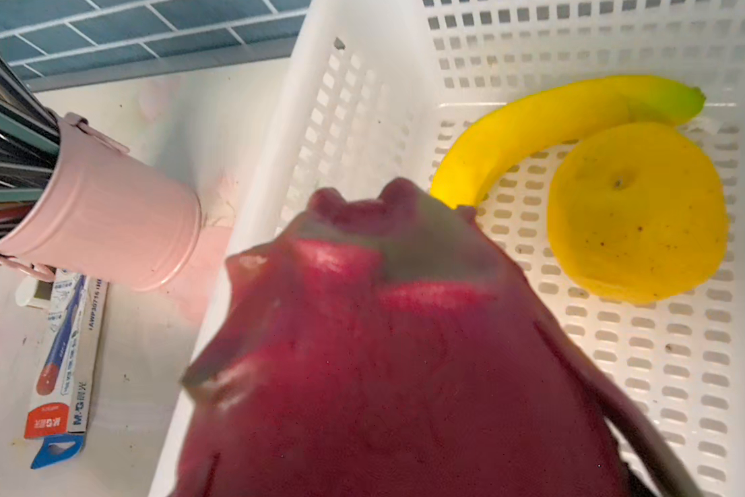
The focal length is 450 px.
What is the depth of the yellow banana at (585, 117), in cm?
23.4
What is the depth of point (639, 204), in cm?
18.5
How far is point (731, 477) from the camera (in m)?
0.20
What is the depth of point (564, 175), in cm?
21.2
